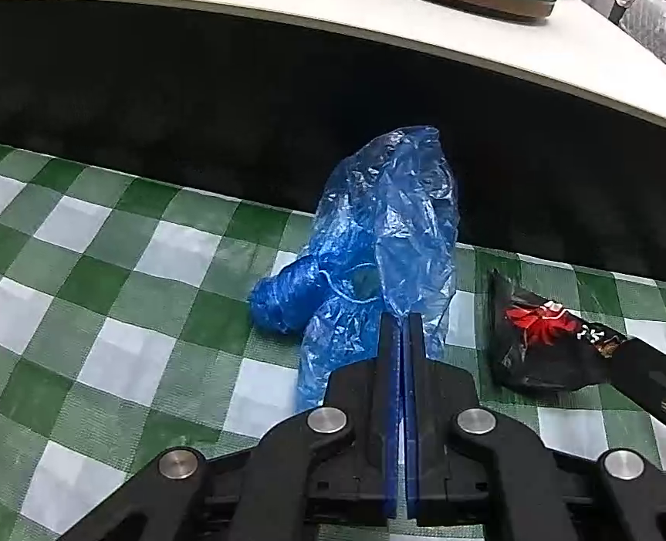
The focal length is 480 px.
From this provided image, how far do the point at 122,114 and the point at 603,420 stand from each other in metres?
0.269

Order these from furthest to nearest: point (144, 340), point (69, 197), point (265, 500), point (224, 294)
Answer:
point (69, 197), point (224, 294), point (144, 340), point (265, 500)

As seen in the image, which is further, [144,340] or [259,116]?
[259,116]

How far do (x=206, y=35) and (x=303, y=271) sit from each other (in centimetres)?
11.3

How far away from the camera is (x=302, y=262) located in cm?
16.5

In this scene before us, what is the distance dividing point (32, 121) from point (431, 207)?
235 mm

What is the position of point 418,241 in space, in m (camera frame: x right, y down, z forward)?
(0.024, -0.008, 0.134)

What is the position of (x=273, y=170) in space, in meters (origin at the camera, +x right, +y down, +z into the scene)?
(-0.030, -0.048, 0.228)

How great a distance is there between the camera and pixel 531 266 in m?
0.231

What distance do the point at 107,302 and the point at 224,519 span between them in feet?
0.459

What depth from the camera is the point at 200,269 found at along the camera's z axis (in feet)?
0.669

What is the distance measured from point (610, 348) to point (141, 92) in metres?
0.240

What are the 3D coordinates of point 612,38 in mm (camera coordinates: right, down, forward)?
(214, -177, 289)

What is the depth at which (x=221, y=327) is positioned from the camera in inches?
7.34

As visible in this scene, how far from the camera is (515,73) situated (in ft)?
0.579

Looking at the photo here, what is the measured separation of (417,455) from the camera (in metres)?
0.076

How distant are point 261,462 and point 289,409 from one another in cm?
9.7

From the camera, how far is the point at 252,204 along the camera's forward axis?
23.6 centimetres

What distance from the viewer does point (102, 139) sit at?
9.07 inches

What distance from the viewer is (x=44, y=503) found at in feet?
0.406

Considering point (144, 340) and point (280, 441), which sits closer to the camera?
point (280, 441)

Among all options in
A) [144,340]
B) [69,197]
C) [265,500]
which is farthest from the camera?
[69,197]

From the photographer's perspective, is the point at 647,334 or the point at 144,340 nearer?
the point at 144,340
